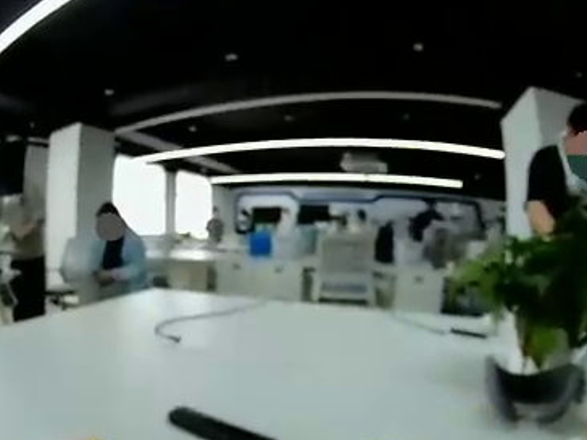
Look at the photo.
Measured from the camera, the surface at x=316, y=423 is 0.4 m away.
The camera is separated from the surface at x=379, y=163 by 5.4 m.
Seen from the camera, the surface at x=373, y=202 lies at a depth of 5.4 m.
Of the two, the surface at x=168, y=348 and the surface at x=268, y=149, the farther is the surface at x=268, y=149.
